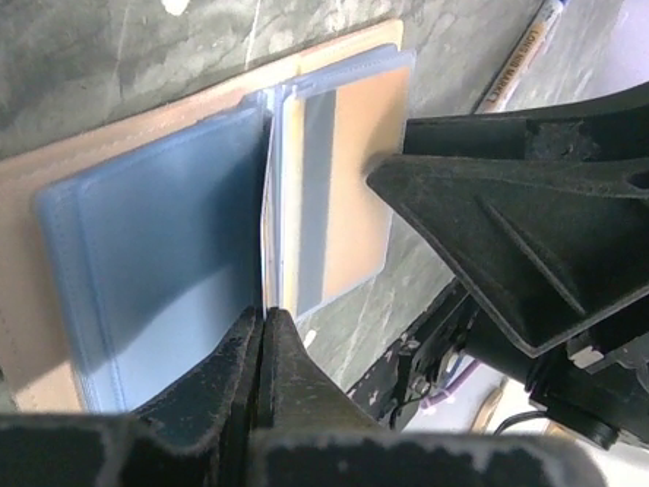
farthest of the spot at column 627, row 19 and the thin pen seen at column 526, row 37	spot at column 627, row 19
distance from the thin pen seen at column 526, row 37 to the spot at column 627, row 19 (mm)	301
the spot at column 151, row 180 distance from viewpoint (mm)	134
depth offset the spot at column 429, row 167 relative to the spot at column 224, row 25 (mm)	47
